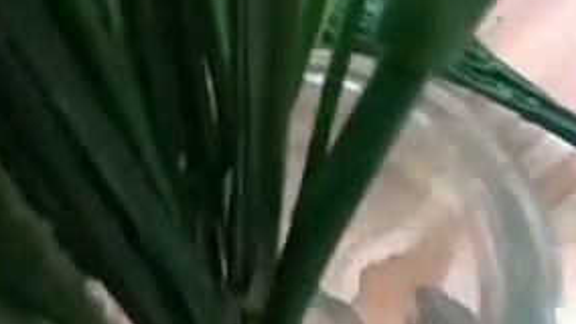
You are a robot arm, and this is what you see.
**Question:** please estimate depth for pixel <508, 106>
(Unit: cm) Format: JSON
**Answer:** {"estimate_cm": 22.7}

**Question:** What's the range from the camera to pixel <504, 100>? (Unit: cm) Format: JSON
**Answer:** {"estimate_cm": 22.6}

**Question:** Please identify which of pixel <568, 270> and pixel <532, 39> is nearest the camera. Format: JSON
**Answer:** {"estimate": "pixel <568, 270>"}

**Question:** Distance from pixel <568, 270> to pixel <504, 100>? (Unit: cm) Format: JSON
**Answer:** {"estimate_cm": 5.7}

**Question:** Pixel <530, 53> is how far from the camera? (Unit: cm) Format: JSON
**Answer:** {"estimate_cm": 25.8}

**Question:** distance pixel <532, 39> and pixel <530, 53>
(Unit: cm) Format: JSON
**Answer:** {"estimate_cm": 0.7}

